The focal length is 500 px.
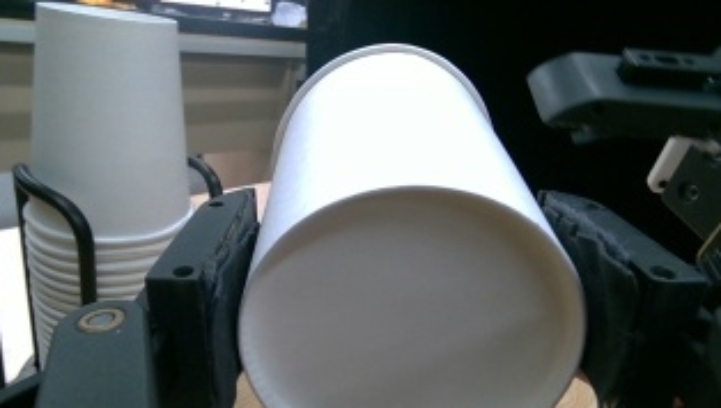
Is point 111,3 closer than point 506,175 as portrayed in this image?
No

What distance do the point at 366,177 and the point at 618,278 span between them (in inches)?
1.67

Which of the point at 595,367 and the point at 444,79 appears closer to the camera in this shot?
the point at 595,367

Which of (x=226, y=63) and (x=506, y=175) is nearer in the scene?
(x=506, y=175)

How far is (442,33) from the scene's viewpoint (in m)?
1.161

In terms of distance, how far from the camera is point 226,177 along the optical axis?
227.1 cm

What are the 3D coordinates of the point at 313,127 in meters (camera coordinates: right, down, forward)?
(-0.010, -0.017, 0.110)

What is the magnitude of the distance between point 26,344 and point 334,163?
30.0 cm

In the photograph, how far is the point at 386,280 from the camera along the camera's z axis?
8.0 centimetres

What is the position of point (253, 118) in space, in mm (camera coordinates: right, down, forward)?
(-408, -328, 1897)

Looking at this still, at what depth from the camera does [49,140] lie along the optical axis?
7.67 inches

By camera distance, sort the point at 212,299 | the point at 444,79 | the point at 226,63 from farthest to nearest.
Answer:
1. the point at 226,63
2. the point at 444,79
3. the point at 212,299

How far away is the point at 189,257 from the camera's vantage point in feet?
0.251

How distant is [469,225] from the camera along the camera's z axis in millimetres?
78

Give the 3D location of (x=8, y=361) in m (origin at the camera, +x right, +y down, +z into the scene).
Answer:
(-0.204, 0.091, 0.277)

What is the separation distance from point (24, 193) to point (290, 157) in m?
0.173

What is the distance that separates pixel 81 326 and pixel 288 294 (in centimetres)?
3.0

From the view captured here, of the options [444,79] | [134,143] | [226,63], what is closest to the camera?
[444,79]

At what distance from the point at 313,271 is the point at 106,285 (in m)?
0.167

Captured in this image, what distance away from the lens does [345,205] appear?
7.6 centimetres

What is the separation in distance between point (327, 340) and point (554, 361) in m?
0.038

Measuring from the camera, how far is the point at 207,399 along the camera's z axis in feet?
0.248

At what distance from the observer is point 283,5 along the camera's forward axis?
211.4cm
